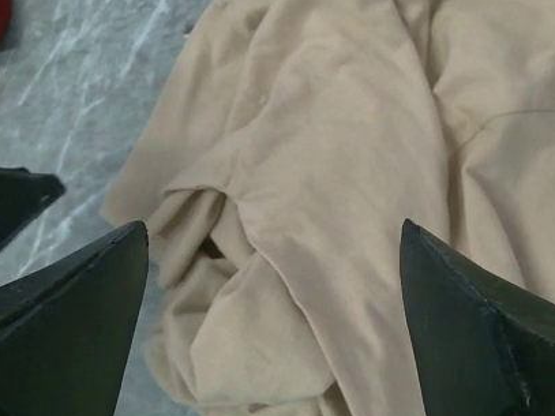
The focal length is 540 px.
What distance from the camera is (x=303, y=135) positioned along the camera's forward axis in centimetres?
29.7

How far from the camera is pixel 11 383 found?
0.266ft

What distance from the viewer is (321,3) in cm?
29.2

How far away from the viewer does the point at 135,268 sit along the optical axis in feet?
0.456

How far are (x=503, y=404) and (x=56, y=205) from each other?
42.9 centimetres

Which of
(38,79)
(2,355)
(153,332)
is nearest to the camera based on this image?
(2,355)

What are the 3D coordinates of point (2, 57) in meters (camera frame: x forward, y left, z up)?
(0.498, 0.259, 0.141)

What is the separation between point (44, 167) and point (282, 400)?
30.9 centimetres

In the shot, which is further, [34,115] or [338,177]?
[34,115]

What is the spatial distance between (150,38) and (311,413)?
0.288 m

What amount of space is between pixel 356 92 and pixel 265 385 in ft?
0.526

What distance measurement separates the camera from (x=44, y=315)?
0.297ft

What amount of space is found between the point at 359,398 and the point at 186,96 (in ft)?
0.784

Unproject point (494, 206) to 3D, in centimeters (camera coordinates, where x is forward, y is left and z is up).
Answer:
(27.9, -11.4, 0.1)

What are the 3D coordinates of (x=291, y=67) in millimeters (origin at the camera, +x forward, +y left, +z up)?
(311, -8, 83)

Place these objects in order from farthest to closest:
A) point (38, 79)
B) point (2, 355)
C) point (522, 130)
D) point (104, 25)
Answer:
1. point (38, 79)
2. point (104, 25)
3. point (522, 130)
4. point (2, 355)

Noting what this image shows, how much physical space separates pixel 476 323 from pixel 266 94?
0.252 m

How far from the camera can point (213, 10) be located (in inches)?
14.60

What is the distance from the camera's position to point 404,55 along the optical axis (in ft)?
0.952

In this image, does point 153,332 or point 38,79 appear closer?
point 153,332

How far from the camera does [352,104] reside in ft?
0.969

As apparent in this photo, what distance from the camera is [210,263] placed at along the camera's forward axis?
338 millimetres

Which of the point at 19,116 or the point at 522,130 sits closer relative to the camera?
the point at 522,130
